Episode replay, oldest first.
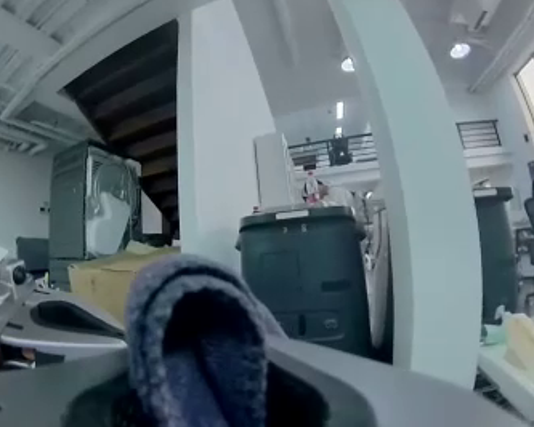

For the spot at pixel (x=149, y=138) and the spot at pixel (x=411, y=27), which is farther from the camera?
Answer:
The spot at pixel (x=149, y=138) is farther.
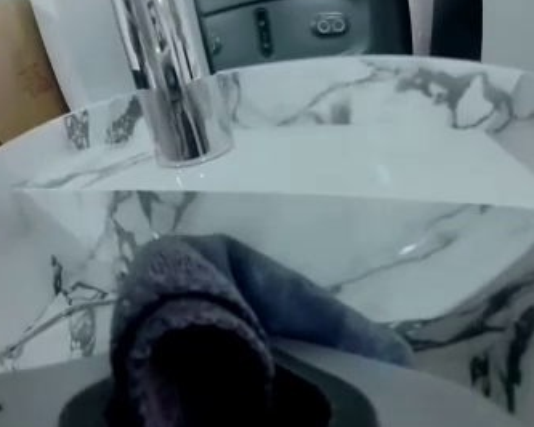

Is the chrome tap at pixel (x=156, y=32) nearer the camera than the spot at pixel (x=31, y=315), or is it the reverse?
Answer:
It's the chrome tap at pixel (x=156, y=32).
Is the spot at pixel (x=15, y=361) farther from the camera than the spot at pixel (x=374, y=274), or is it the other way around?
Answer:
The spot at pixel (x=15, y=361) is the farther one.
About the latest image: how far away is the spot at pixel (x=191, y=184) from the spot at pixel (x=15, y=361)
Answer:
Approximately 0.26 m.
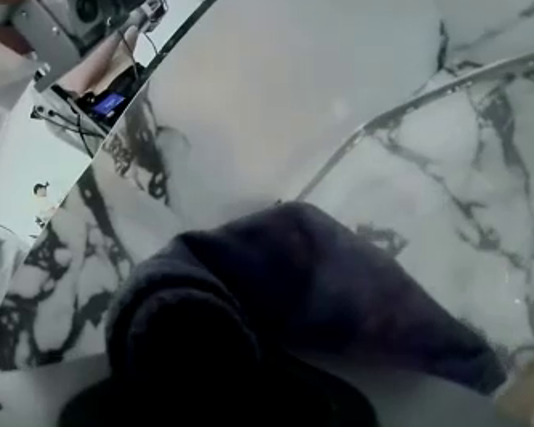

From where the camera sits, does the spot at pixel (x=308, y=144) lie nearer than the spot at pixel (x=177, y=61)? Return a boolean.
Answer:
false
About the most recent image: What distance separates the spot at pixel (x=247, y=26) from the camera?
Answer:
0.15 m, roughly.
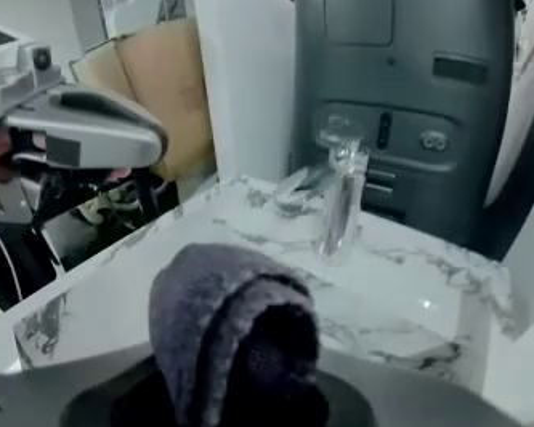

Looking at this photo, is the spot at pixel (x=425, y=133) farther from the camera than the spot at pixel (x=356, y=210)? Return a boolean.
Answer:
true
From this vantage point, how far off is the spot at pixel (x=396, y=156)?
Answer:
0.56 m or so.
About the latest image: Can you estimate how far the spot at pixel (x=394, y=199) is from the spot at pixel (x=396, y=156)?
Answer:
approx 0.11 m
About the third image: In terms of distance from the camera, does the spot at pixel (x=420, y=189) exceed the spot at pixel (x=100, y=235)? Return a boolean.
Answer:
true
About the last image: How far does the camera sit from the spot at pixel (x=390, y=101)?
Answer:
Roughly 0.50 m.
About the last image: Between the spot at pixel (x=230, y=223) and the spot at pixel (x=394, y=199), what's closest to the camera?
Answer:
It looks like the spot at pixel (x=230, y=223) is nearer.
